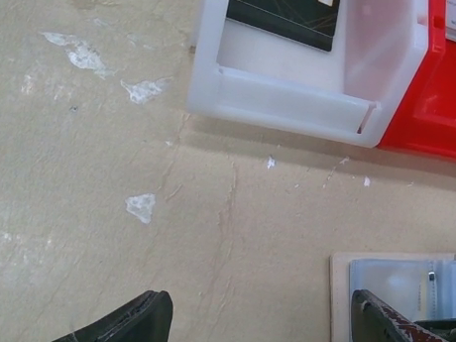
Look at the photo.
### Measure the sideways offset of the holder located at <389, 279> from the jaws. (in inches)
right 3.2

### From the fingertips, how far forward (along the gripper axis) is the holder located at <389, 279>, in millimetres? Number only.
88

